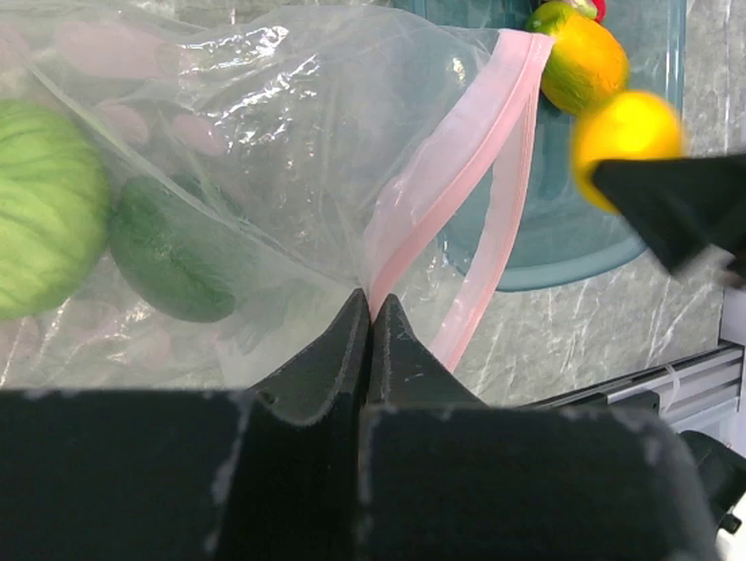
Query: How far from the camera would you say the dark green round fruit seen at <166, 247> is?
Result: About 0.287 metres
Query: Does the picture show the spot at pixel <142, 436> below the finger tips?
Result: Yes
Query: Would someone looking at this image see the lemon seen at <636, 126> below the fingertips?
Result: No
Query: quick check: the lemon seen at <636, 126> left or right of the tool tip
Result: Right
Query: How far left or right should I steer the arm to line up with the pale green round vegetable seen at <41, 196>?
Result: Left 0.144 metres
